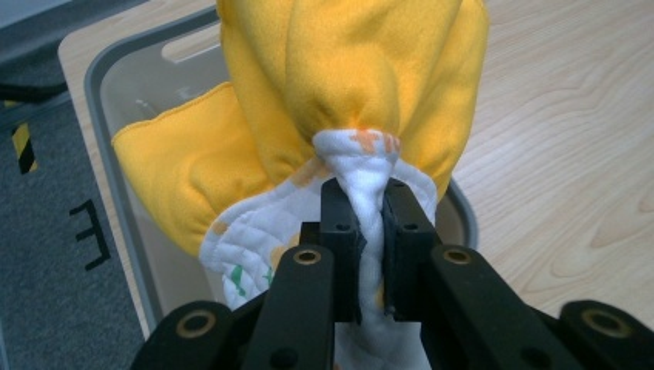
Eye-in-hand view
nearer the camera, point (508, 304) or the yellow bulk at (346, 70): point (508, 304)
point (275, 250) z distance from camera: 0.118 meters
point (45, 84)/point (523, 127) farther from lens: point (45, 84)
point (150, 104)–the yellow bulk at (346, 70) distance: 0.281 meters
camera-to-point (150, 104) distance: 0.304 meters
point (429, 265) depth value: 0.073 meters
